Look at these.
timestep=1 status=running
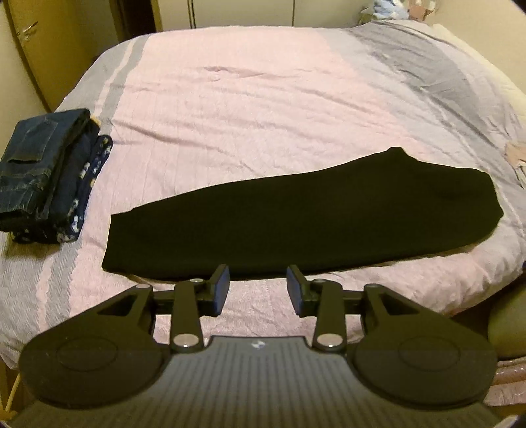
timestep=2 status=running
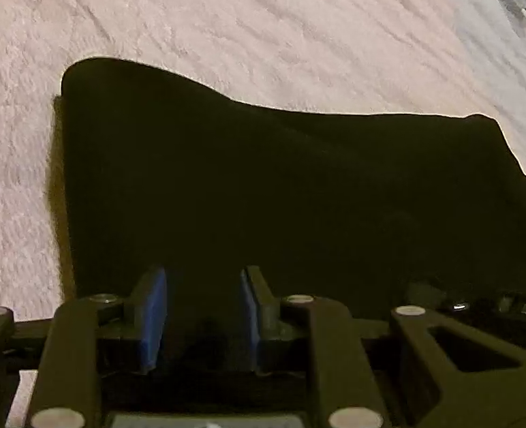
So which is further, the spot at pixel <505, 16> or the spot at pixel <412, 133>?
spot at pixel <505, 16>
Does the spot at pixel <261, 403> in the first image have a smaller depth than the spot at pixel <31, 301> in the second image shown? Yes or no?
yes
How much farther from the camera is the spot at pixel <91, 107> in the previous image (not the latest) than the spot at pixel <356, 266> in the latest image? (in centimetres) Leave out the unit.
32.8
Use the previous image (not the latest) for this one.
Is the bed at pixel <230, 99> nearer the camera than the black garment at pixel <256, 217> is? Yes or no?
no
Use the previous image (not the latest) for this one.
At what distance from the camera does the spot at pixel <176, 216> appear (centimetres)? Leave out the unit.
41.4
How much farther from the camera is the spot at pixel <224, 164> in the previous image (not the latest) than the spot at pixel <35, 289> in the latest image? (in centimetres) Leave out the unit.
30.2
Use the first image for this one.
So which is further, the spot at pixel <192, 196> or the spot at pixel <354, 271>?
spot at pixel <192, 196>
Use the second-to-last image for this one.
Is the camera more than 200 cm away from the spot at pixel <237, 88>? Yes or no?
no
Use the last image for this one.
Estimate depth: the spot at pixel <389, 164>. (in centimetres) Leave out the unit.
35.0
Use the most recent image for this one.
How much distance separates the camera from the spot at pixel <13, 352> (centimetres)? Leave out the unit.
8.8
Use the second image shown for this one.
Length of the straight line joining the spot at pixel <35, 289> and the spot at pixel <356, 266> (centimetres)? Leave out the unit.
17.3
